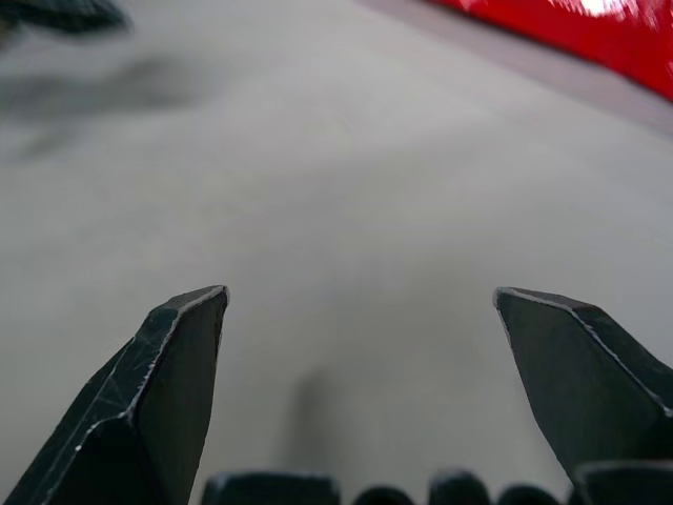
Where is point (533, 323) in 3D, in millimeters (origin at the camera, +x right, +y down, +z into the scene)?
(41, 15, 87)

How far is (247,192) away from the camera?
18.0 cm

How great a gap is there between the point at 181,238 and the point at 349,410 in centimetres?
9.5

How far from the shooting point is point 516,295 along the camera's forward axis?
9.4 centimetres

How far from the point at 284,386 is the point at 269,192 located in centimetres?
9.0

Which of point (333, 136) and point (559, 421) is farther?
point (333, 136)

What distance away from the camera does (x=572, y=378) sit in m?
0.07

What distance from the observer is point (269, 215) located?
171mm

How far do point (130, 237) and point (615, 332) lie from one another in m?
0.16

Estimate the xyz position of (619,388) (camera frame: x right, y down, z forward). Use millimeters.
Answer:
(43, 21, 62)

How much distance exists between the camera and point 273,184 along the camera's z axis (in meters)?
0.18

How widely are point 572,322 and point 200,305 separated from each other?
0.229ft

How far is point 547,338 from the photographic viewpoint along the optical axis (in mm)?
81

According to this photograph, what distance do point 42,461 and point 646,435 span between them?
82 millimetres

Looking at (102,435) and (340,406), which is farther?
(340,406)

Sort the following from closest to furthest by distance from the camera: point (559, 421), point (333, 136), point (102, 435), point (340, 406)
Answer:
point (102, 435), point (559, 421), point (340, 406), point (333, 136)

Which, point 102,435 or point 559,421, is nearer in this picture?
point 102,435

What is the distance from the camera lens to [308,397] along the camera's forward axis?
0.387 ft

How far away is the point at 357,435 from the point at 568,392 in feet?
0.19

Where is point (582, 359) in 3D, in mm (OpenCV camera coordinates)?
(42, 19, 70)

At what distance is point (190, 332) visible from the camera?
76 mm

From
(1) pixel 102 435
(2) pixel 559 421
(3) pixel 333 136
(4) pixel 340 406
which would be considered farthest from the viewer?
(3) pixel 333 136

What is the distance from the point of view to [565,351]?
7.5 cm
